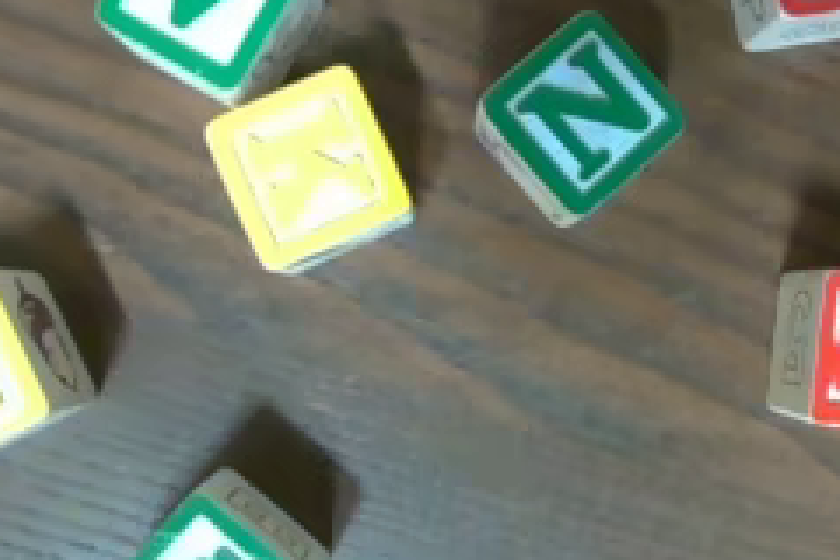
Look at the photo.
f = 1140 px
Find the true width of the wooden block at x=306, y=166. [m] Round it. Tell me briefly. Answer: The wooden block at x=306, y=166 is approximately 0.03 m in width.
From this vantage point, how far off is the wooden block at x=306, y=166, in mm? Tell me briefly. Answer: Looking through the camera, the wooden block at x=306, y=166 is about 211 mm away.
